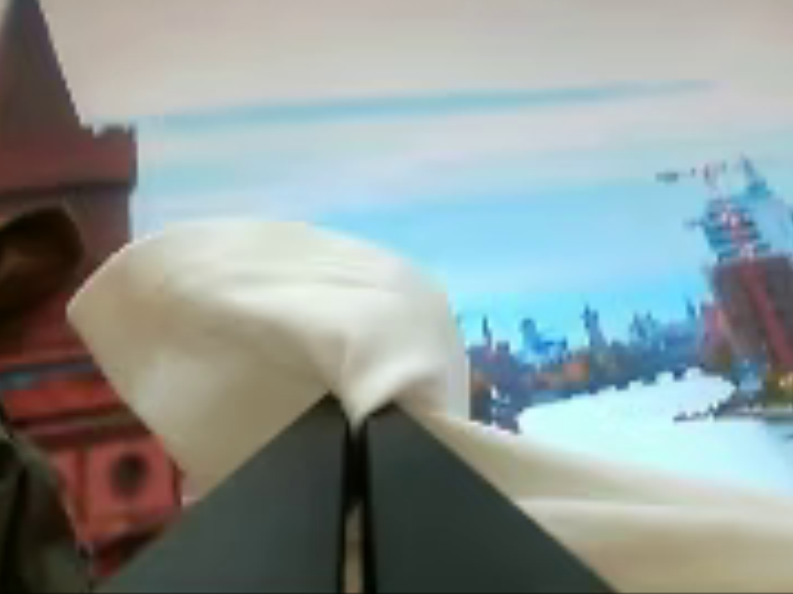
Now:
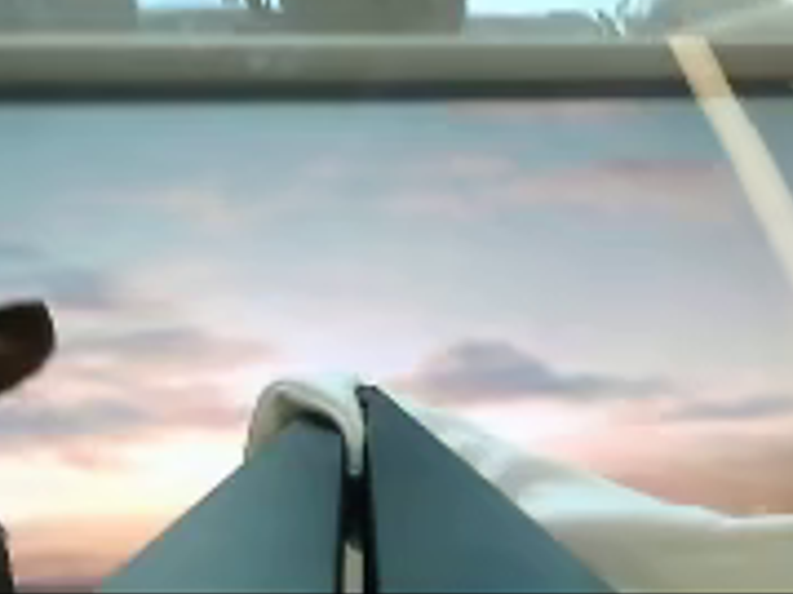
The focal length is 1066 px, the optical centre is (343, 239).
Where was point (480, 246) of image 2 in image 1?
[545, 67]
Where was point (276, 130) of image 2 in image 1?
out of view
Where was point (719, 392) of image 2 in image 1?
out of view
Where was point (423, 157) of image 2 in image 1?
out of view
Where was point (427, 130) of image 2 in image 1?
out of view
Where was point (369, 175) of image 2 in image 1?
out of view
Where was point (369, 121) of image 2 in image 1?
out of view
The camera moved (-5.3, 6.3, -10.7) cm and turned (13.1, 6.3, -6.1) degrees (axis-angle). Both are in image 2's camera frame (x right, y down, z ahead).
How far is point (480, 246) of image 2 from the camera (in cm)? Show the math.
Same point in image 1: (545, 67)
Lens distortion: small
Without the rotation = (545, 67) rotated by (-13.1, -6.3, 6.1) degrees = (428, 329)
Shift in y = 329 - 246 = 83 px
Pixels from centre = 329 - 239 = 90 px
Depth = (focal length · move down - pixels from centre · move ahead) / shift = (1066 · 6.3 - 90 · (-10.7)) / 83 = (6715.8 - (-963)) / 83 = 7678.8 / 83 = 92.5 cm
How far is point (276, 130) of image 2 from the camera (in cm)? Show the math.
Same point in image 1: out of view, so can't triangulate
Depth ≈ 101.0 cm
